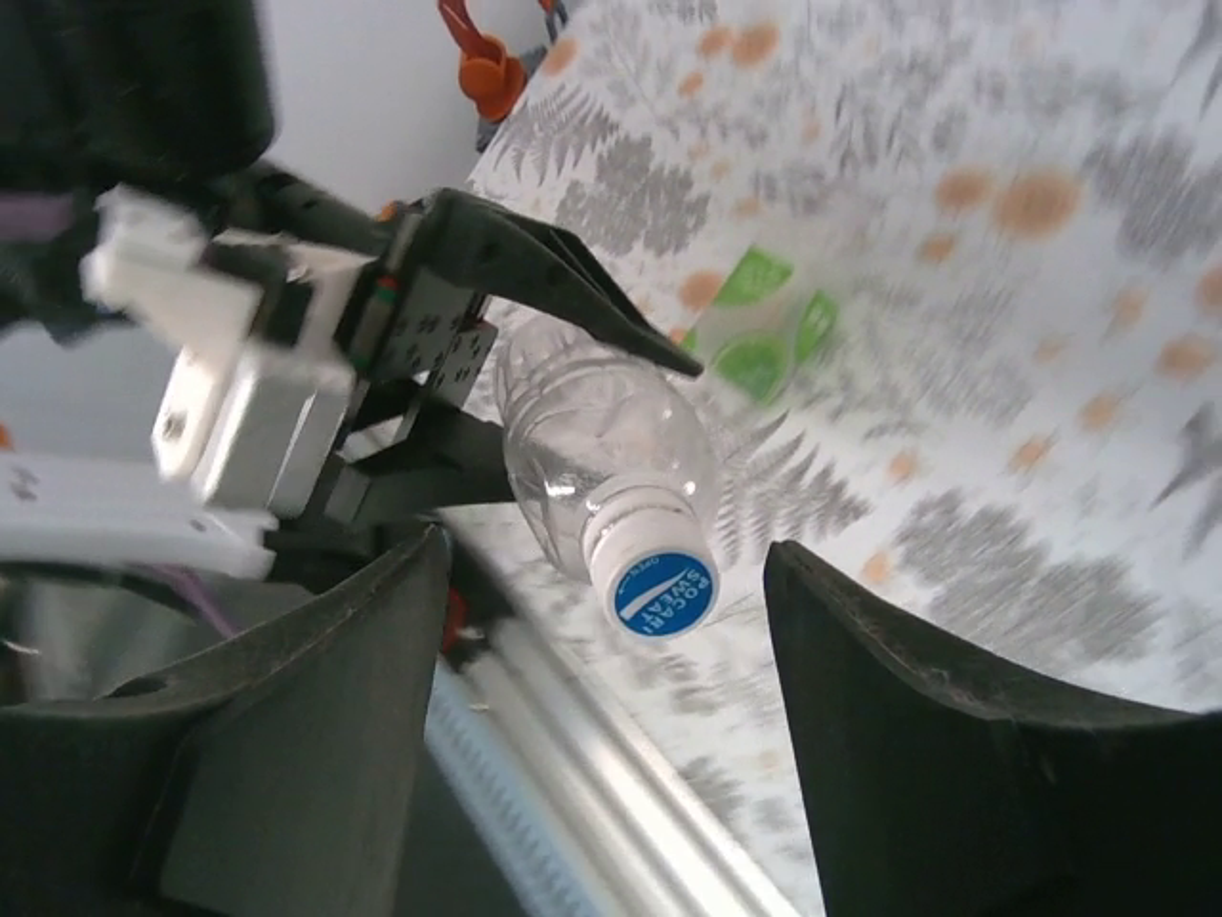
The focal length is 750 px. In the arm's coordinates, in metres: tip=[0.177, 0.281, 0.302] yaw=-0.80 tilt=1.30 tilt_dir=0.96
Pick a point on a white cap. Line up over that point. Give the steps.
White cap: pixel (652, 562)
Going straight down, the gripper lands at: (692, 582)
Offset right in the image ≈ -0.006 m
Offset up in the image ≈ 0.004 m
Image right, in the arm's axes = (cos(yaw), sin(yaw)) = (cos(-0.80), sin(-0.80)) = (0.697, -0.717)
Image up, in the arm's axes = (-sin(yaw), cos(yaw)) = (0.717, 0.697)
Move = offset right · image right + offset up · image up = -0.006 · (0.697, -0.717) + 0.004 · (0.717, 0.697) = (-0.001, 0.007) m
Target = tip + move = (0.177, 0.281) + (-0.001, 0.007) = (0.176, 0.288) m
Length of the move = √((-0.001)² + 0.007²) = 0.007 m
Lined up to begin with (within 0.02 m)? 0.007 < 0.02, so yes
